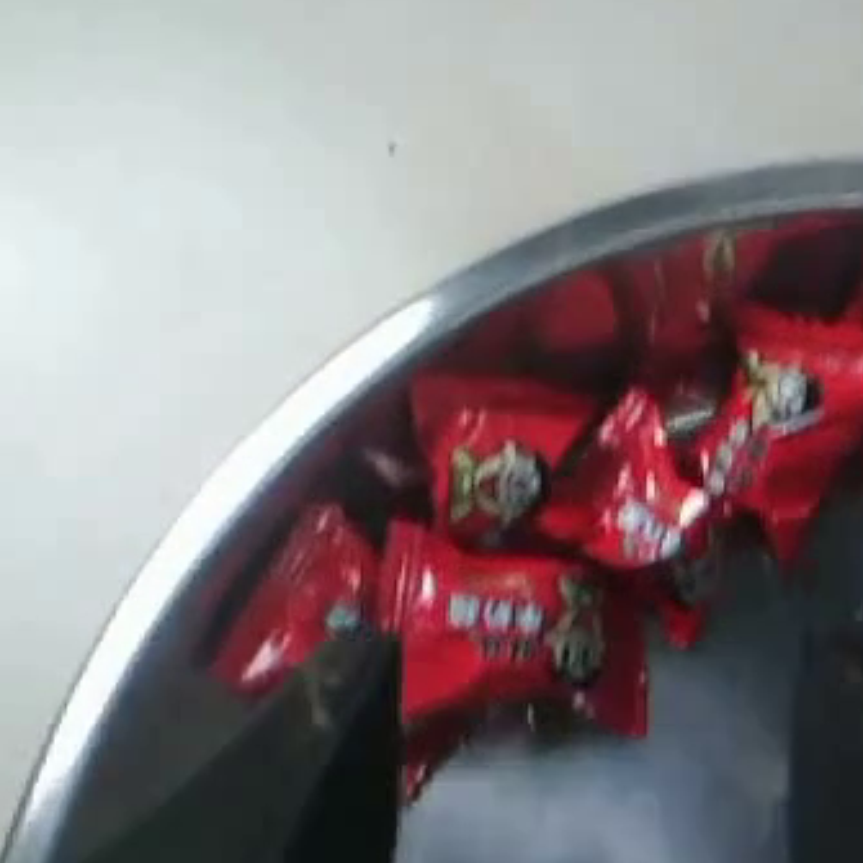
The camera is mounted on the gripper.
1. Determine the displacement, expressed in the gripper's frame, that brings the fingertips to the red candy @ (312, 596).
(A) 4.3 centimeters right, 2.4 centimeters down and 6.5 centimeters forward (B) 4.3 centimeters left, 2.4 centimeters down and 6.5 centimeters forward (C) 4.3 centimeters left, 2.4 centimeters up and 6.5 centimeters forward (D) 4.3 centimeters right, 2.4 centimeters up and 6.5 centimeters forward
(B) 4.3 centimeters left, 2.4 centimeters down and 6.5 centimeters forward
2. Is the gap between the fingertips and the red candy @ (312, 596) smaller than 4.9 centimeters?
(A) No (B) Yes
(A) No
